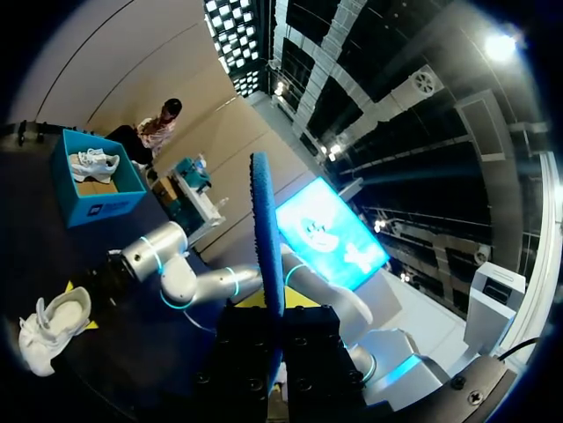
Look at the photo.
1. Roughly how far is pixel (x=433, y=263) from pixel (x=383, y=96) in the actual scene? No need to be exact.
221 inches
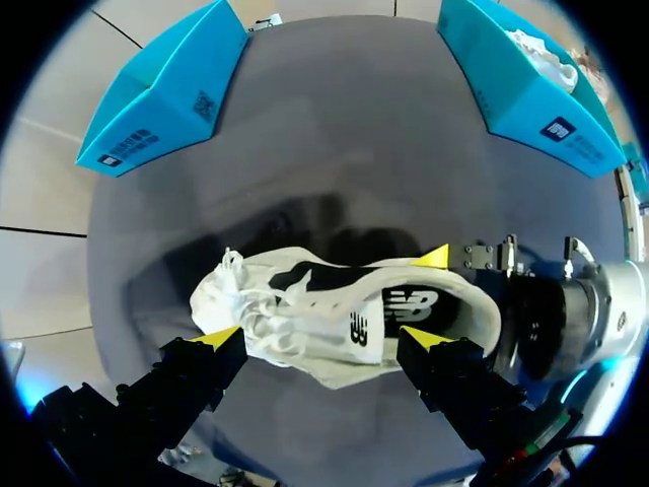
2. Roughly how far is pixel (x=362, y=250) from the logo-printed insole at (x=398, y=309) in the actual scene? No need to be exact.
3 inches
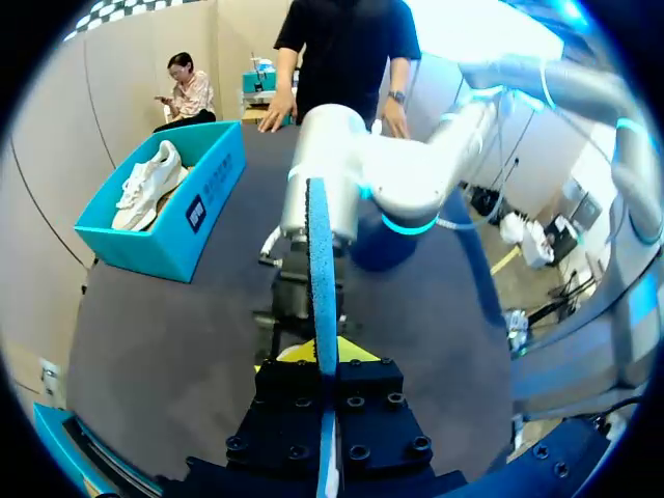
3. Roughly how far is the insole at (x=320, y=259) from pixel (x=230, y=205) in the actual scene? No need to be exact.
18 inches
